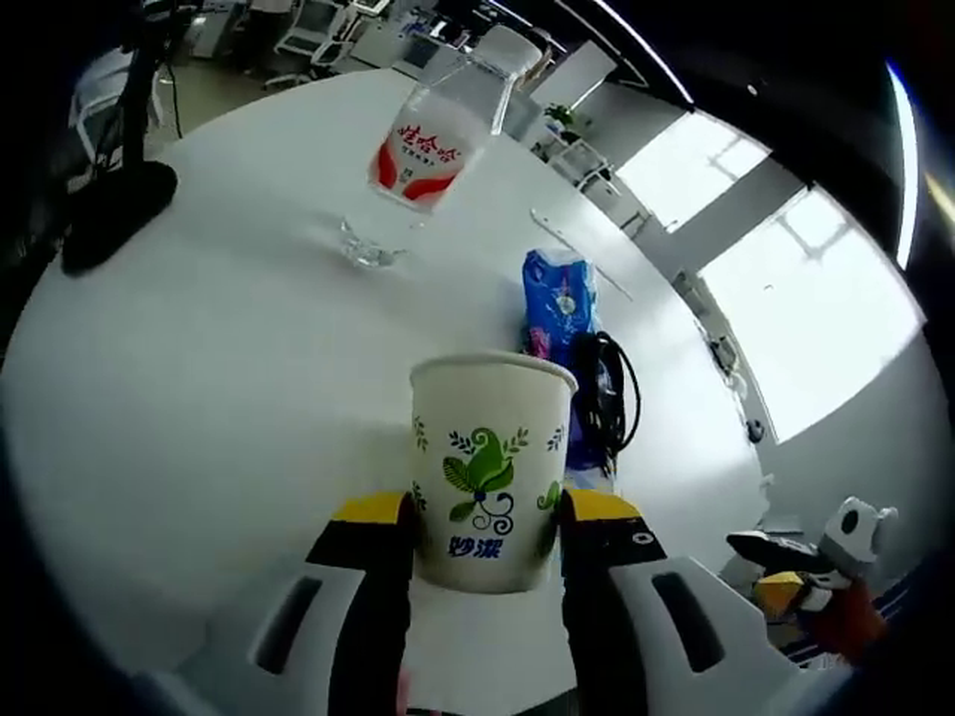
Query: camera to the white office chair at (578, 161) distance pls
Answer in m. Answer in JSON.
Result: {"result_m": 2.770}
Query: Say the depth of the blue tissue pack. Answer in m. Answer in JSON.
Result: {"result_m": 0.292}
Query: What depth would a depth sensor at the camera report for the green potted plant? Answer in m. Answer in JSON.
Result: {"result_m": 2.728}
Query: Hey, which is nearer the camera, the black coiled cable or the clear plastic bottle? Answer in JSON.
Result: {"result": "clear plastic bottle"}
